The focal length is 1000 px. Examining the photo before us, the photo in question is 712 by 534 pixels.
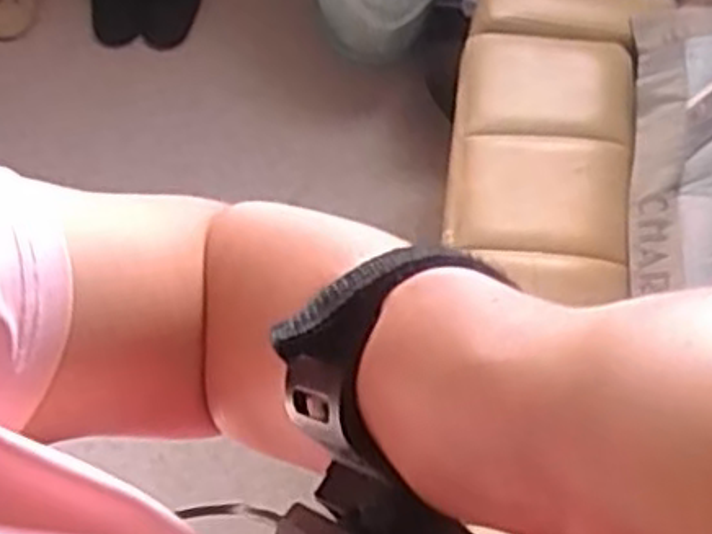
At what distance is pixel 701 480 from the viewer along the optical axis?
12.6cm

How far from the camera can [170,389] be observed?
319mm

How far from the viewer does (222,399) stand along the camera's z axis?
32.1 cm

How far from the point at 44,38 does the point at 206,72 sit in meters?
0.296

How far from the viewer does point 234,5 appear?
6.092 ft

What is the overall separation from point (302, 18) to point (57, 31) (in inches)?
17.41

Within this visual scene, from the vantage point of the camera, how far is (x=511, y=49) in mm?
1315

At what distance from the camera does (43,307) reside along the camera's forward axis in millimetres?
258

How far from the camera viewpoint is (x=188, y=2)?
1.770m

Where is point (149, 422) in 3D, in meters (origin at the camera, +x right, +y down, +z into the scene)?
(-0.068, 0.051, 0.328)

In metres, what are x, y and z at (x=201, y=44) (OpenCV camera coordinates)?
(-0.282, -0.405, 1.825)

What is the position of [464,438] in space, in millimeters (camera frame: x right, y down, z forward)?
(25, 40, 231)

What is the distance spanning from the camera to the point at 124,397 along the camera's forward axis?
30.6cm

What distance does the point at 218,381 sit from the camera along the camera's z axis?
1.044ft

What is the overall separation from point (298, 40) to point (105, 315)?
1585 millimetres

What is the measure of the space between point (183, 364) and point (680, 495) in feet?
0.683
